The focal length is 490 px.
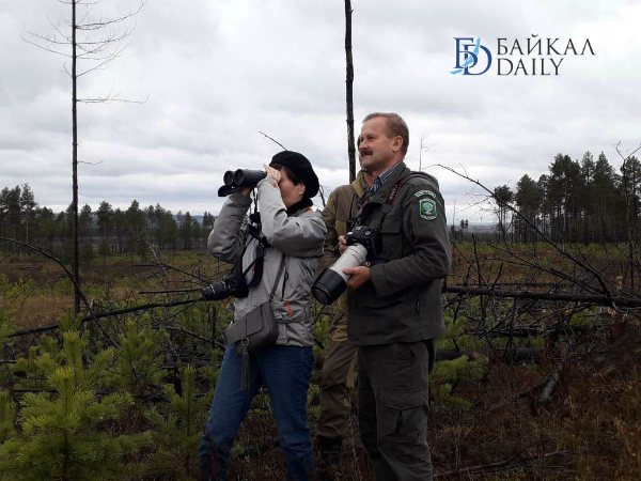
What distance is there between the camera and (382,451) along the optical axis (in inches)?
86.7

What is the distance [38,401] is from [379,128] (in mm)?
2025

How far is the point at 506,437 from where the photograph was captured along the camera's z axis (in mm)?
3447

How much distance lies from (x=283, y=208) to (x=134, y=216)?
7507 cm

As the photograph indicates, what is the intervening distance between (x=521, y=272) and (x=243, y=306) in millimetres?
5213

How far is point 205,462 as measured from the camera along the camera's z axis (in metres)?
2.46

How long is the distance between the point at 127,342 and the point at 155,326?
1.87 meters

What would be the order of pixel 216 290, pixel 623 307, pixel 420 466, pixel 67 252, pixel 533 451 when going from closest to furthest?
pixel 420 466, pixel 216 290, pixel 533 451, pixel 623 307, pixel 67 252

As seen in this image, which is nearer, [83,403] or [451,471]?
[83,403]

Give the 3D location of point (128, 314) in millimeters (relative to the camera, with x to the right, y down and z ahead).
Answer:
(-2627, 1017, 6762)

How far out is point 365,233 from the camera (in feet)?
7.35

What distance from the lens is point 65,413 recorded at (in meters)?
2.12

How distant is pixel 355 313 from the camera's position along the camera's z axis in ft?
7.64

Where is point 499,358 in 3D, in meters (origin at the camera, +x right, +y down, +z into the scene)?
(1.82, 1.20, 5.02)

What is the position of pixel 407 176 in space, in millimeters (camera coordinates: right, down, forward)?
(411, -300, 2328)

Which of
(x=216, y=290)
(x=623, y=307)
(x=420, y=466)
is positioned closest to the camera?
(x=420, y=466)

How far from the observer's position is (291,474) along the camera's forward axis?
2.50 metres

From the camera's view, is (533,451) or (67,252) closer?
(533,451)

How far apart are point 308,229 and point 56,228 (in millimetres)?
69282

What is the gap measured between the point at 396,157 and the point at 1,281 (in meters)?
32.3

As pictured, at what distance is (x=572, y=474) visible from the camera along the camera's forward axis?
9.09ft

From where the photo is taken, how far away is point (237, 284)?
8.30ft
